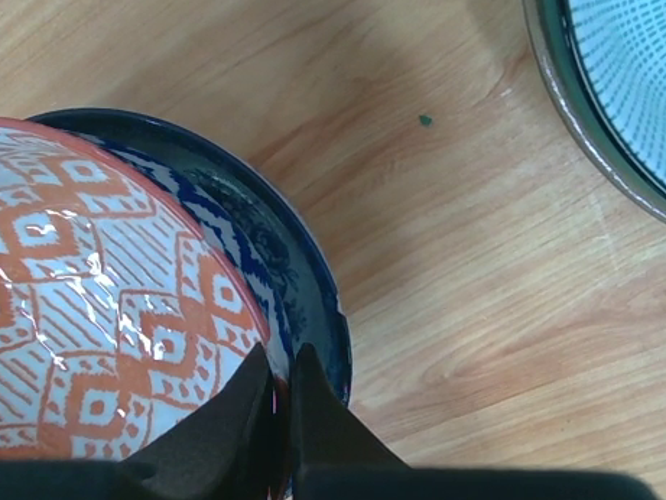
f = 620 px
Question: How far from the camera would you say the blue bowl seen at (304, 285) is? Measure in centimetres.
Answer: approx. 14.3cm

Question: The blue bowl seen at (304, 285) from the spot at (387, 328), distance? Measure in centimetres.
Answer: approx. 6.8cm

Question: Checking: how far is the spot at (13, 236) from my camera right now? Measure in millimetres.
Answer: approx. 166mm

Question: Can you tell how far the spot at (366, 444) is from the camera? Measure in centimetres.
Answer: approx. 8.5cm

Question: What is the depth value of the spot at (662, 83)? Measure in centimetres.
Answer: approx. 12.7cm

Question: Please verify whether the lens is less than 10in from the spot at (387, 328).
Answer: yes

